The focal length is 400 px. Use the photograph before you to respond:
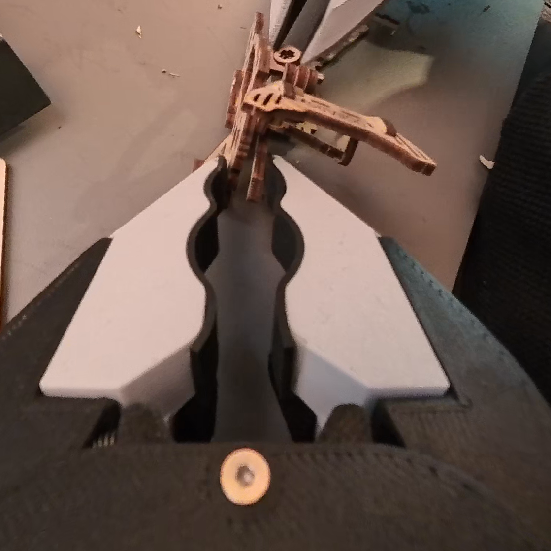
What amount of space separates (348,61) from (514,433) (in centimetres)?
19.4

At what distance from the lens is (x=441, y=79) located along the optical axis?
221 mm

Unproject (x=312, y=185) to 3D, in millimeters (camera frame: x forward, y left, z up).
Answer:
(112, -10, 27)

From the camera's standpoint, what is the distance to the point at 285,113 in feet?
0.339

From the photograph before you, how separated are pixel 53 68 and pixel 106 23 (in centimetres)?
3.4

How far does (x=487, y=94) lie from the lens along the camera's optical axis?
23.1cm

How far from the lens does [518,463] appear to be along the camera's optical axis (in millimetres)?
62

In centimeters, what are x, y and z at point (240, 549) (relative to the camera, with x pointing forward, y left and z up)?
(5.0, 0.4, -2.9)

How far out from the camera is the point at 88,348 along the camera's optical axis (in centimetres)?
7.0

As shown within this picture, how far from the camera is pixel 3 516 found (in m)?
0.050

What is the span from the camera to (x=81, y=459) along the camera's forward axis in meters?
0.055

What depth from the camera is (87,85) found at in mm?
150

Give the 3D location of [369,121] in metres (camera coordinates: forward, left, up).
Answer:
(0.114, -0.028, 0.047)

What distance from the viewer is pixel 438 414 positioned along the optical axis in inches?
2.63
